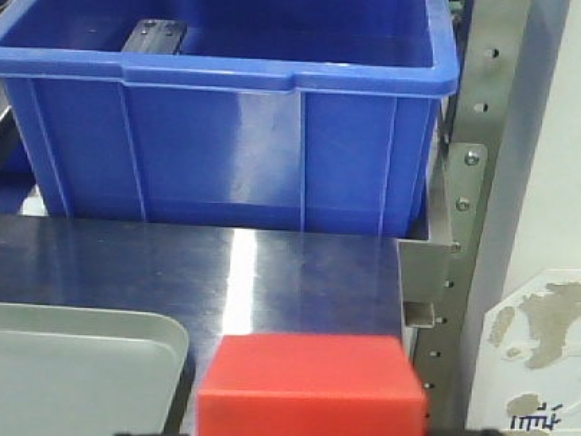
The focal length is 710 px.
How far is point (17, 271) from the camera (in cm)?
51.6
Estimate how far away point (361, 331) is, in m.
0.472
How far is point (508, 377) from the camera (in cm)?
88.2
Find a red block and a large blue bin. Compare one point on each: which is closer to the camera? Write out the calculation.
Red block: at (309, 419), depth ≈ 10.2 cm
Large blue bin: at (291, 115), depth ≈ 52.0 cm
Compare the depths: 10.2 < 52.0
Answer: red block
